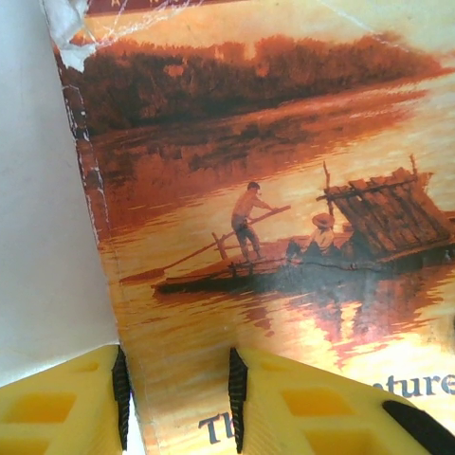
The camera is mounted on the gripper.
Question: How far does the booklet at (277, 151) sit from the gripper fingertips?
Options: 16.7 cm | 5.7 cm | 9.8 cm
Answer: 5.7 cm

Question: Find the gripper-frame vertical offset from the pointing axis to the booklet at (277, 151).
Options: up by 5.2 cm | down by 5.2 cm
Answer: up by 5.2 cm

